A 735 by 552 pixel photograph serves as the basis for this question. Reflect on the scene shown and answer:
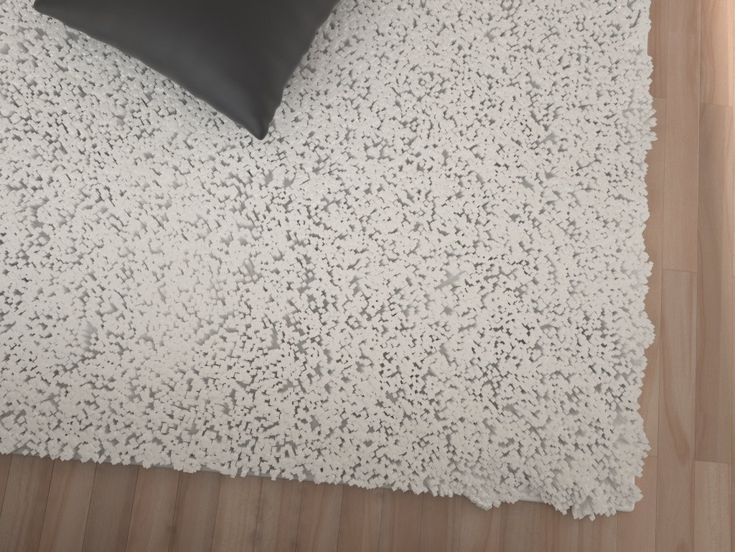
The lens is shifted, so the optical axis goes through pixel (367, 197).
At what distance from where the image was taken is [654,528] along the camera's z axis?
1368 mm

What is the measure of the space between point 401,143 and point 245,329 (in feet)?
1.75

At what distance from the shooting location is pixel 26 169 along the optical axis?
1.36 metres

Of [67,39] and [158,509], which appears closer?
[158,509]

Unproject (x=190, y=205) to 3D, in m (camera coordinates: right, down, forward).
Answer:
(-0.39, 0.02, 1.38)

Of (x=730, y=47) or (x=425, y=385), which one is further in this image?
(x=730, y=47)

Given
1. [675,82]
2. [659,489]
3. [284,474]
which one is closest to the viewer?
[284,474]

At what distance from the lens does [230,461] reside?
1323mm

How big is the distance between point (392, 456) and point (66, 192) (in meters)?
0.89

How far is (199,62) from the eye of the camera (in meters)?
1.28

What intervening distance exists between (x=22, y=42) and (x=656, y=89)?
1483 millimetres

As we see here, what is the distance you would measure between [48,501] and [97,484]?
0.10 meters

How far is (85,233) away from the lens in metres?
1.35

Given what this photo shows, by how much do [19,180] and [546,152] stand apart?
3.83 ft

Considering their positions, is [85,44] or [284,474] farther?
[85,44]

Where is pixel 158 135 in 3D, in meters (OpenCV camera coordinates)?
(-0.46, -0.14, 1.40)

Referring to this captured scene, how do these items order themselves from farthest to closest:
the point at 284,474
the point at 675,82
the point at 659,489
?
the point at 675,82, the point at 659,489, the point at 284,474

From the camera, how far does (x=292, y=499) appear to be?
4.34 ft

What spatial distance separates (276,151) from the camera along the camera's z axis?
4.66 ft

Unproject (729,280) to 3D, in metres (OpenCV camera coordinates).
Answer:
(0.85, 0.19, 1.48)

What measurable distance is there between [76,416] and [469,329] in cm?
84

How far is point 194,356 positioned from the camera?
1325 millimetres

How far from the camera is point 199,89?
1.30 meters
